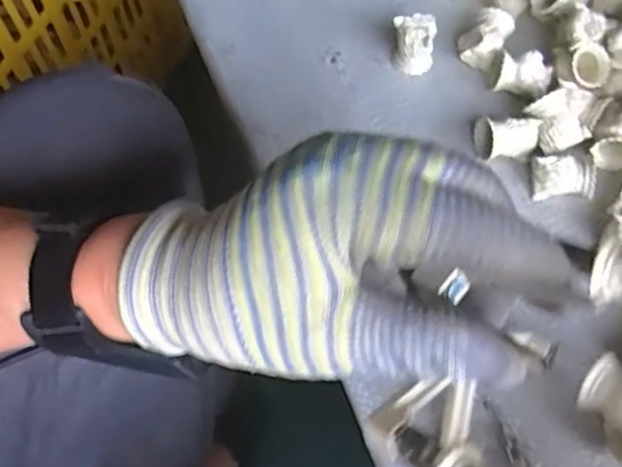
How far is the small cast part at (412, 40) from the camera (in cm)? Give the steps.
Opposite edges: (415, 13), (415, 76)
Real span ≈ 3.7 cm
Span in the image = 76 - 13 = 63 px
Focal length ≈ 670 px
Distance = focal length * real span / span in the image = 670 * 3.7 / 63 = 39.3 cm
